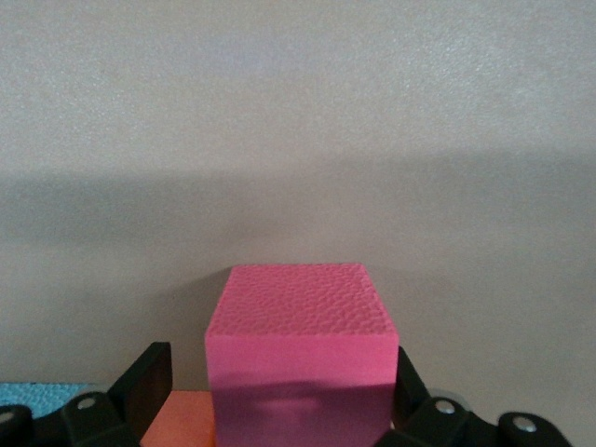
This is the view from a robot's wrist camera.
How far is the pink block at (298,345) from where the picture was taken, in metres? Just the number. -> 0.115
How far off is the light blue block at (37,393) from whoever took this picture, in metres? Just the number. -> 0.169
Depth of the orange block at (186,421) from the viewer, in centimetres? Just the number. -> 16.1
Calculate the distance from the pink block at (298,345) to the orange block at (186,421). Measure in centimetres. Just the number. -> 8.5
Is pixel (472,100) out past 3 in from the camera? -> Yes.
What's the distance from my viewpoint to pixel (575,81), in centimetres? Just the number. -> 14.9
